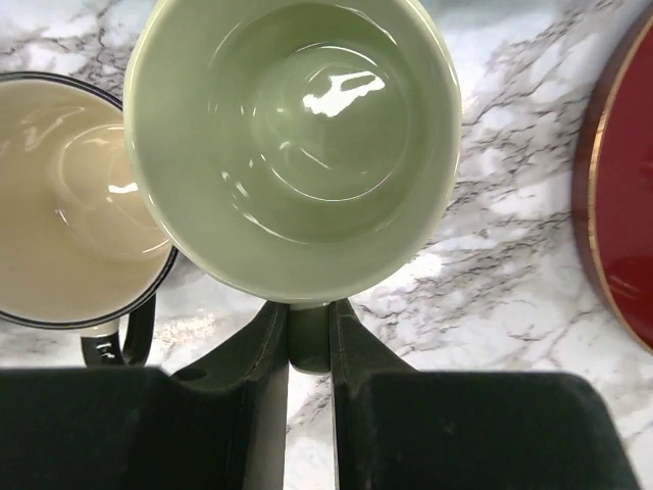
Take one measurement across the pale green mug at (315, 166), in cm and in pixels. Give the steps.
True size ≈ 8.7 cm
Endpoints: (133, 166), (456, 166)
Apparent size = 456 - 133 = 323 px
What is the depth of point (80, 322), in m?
0.148
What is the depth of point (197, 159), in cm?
13.3
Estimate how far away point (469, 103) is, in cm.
24.1
